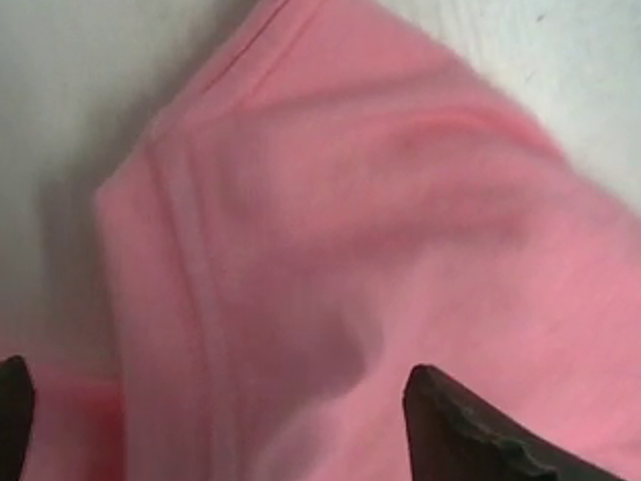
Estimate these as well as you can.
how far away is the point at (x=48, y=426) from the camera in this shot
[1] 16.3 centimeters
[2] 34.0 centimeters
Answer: [1] 16.3 centimeters
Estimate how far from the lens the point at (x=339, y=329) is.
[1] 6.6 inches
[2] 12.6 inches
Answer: [1] 6.6 inches
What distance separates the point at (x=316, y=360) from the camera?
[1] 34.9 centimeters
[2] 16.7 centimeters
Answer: [2] 16.7 centimeters
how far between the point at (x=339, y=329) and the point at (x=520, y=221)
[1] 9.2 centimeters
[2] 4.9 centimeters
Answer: [2] 4.9 centimeters
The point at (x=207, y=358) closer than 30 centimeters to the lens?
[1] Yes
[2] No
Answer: [1] Yes
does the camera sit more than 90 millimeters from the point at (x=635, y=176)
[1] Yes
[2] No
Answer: [1] Yes
